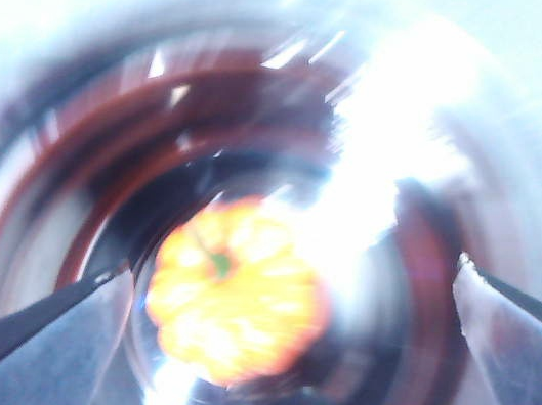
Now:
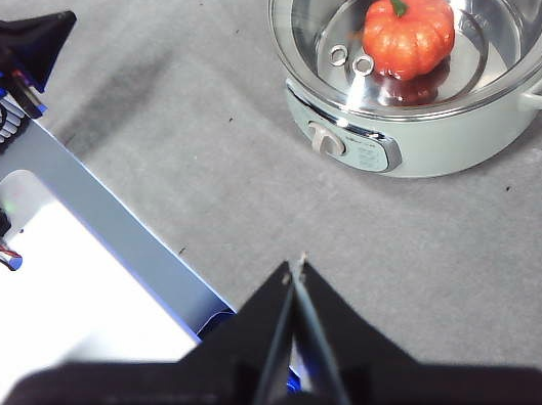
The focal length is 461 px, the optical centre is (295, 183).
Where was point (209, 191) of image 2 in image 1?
out of view
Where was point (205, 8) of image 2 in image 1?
out of view
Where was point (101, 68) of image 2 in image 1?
out of view
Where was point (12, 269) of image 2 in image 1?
out of view
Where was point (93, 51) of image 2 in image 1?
out of view
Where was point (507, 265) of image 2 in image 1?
out of view
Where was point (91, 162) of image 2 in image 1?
out of view
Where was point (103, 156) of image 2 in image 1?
out of view
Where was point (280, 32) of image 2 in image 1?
out of view
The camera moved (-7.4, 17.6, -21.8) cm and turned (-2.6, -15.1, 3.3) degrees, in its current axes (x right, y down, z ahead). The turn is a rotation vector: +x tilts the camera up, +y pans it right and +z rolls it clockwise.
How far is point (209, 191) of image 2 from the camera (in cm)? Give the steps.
In image 1: out of view, so can't triangulate
Depth by eye ~ 50.5 cm
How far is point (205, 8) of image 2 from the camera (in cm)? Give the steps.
In image 1: out of view, so can't triangulate
Depth by eye ~ 59.9 cm
